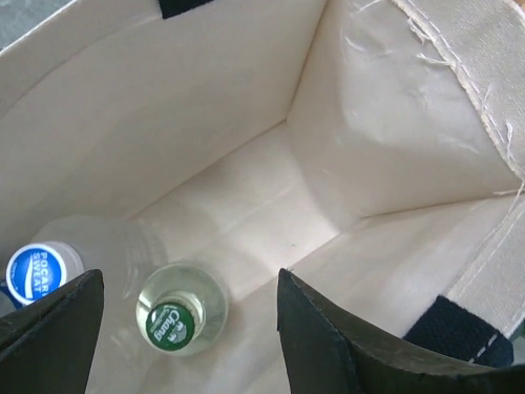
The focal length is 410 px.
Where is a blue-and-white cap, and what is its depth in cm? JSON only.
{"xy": [41, 267], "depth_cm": 19.0}
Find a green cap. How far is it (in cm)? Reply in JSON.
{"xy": [169, 325], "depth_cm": 22.5}
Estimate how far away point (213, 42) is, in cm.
20.1
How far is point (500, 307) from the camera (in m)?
0.136
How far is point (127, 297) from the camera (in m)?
0.265
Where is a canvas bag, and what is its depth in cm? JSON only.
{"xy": [328, 130], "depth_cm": 28.0}
